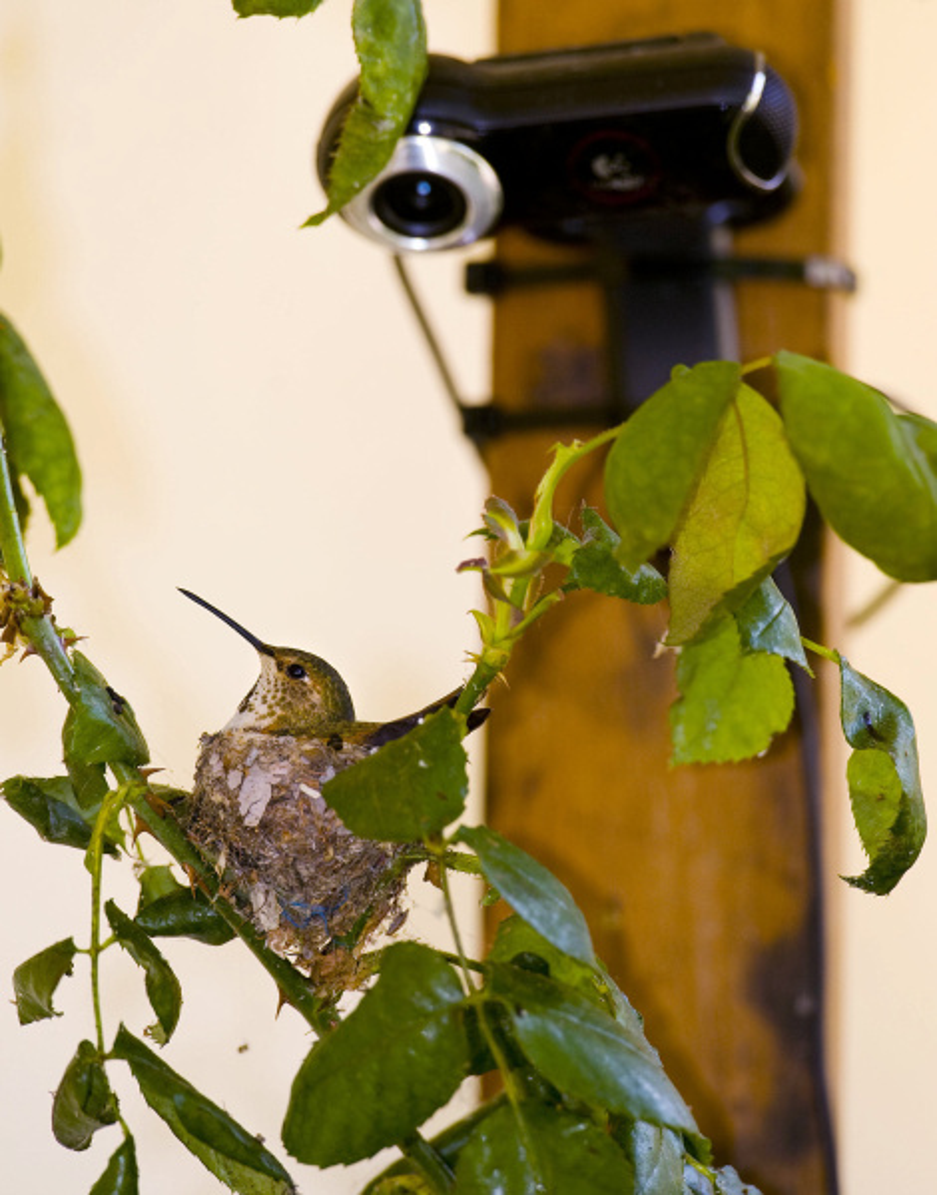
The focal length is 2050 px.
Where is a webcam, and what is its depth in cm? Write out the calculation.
Location: (581, 146)
Edge pixels: (321, 174), (796, 118)
Apparent size = √((796 − 321)² + (174 − 118)²) = 478 px
True size ≈ 9.9 cm
Depth = focal length × true size / apparent size = 2050 × 9.9 / 478 = 42.5 cm
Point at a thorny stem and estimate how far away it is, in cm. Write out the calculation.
Location: (228, 910)
Edge pixels: (112, 765), (327, 1030)
Apparent size = √((327 − 112)² + (1030 − 765)²) = 341 px
True size ≈ 5.1 cm
Depth = focal length × true size / apparent size = 2050 × 5.1 / 341 = 30.7 cm
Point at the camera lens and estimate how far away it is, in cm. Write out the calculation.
Location: (427, 198)
Edge pixels: (343, 218), (499, 180)
Apparent size = √((499 − 343)² + (218 − 180)²) = 161 px
True size ≈ 3.4 cm
Depth = focal length × true size / apparent size = 2050 × 3.4 / 161 = 43.3 cm
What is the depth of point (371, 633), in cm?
58.1
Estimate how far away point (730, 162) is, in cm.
42.5
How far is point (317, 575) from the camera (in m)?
0.584
